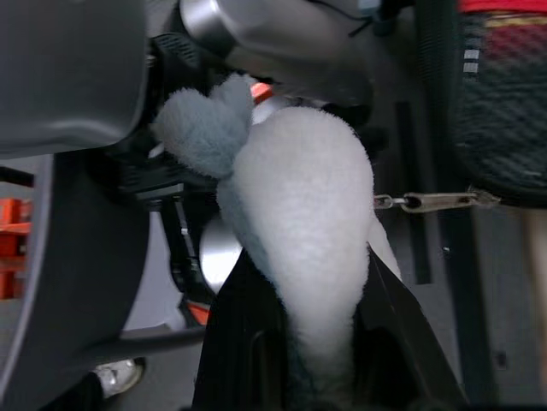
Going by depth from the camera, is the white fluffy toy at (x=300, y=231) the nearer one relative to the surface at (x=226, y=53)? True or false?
true
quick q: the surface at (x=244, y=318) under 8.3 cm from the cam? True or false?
true
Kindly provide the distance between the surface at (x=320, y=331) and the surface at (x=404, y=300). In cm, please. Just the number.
1.8
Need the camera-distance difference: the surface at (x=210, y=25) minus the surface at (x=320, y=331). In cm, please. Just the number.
20.5
